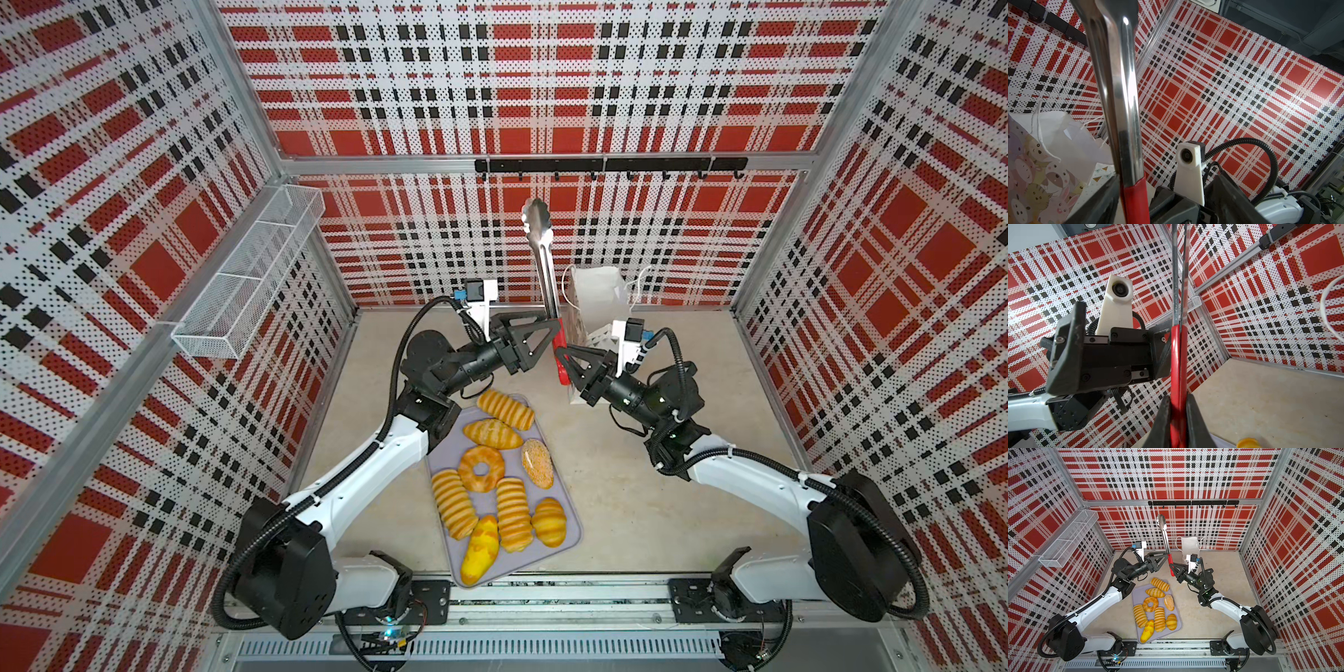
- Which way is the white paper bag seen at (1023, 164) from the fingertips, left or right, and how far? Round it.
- The off-center distance of the white paper bag seen at (1023, 164) from the gripper centerline is 26 centimeters to the left.
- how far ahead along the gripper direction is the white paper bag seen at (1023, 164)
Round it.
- The white paper bag seen at (1023, 164) lies ahead of the gripper tips, along the gripper axis, by 11 centimeters.
